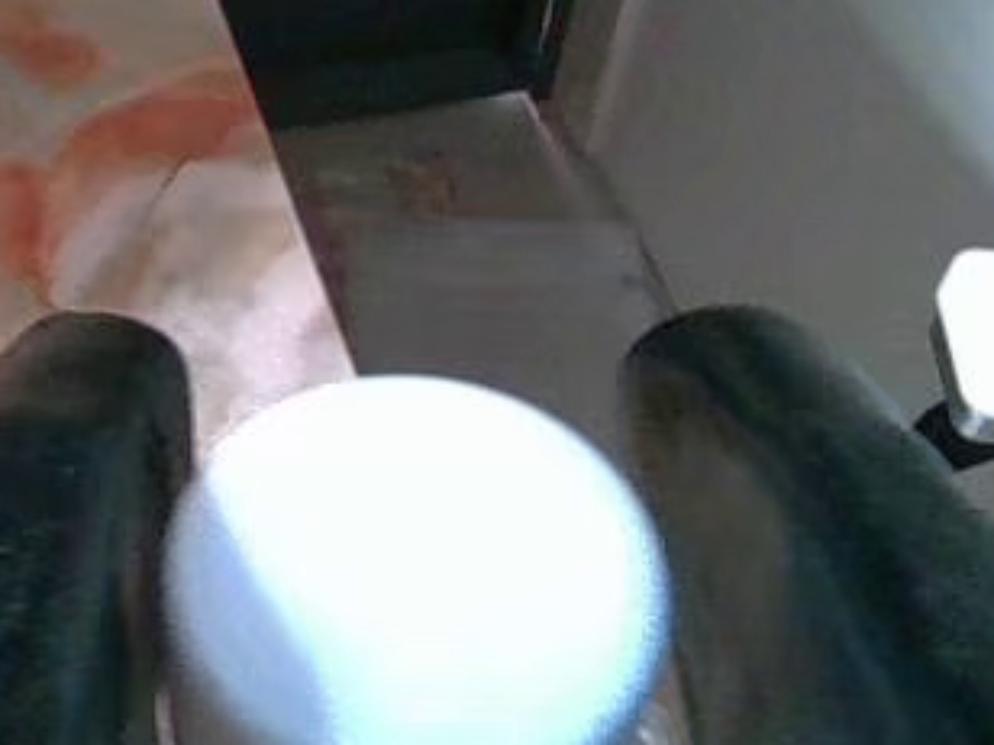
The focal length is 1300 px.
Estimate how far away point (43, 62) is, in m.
0.299
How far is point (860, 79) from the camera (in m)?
0.872
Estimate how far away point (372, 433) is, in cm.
8.4
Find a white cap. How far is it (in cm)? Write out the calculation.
Position in the image: (417, 614)
Edge pixels: (169, 648), (663, 648)
Size in the image = 663 - 169 = 494 px
Physical size ≈ 2.8 cm
Distance from the camera = focal length × physical size / size in the image = 1300 × 2.8 / 494 = 7.4 cm
